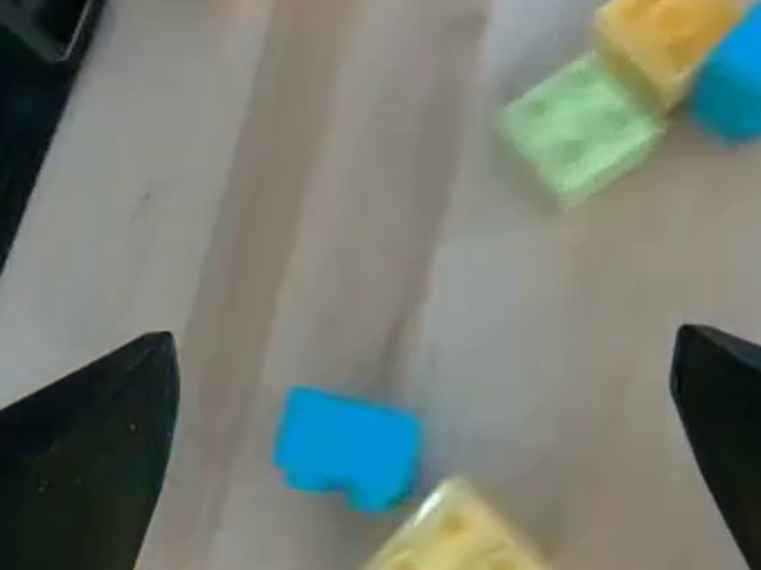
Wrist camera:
Sweeping upward from the bottom border of the picture, would the blue block located at (345, 449) be reached after the lime green block located at (582, 127)? Return JSON.
Answer:
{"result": "no"}
If you're looking at the lime green block located at (582, 127) in the image and want to look at the blue block located at (345, 449) next, which way do you shift your gaze, left or right? Return JSON.
Answer:
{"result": "left"}
Claim one: the lime green block located at (582, 127) sits left of the blue block located at (345, 449). Claim two: the lime green block located at (582, 127) sits right of the blue block located at (345, 449). Which claim is false, the first claim or the second claim? Return JSON.
Answer:
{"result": "the first claim"}
